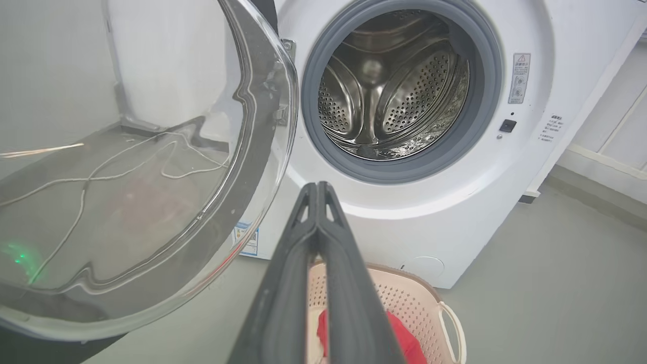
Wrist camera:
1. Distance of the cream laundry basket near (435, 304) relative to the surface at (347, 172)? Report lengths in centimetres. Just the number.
32.4
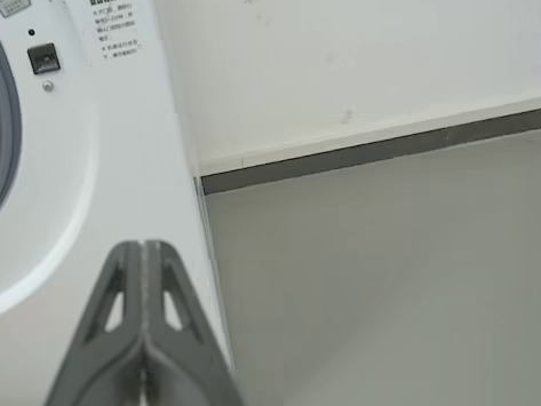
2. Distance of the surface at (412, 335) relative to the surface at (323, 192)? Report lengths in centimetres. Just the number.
39.6
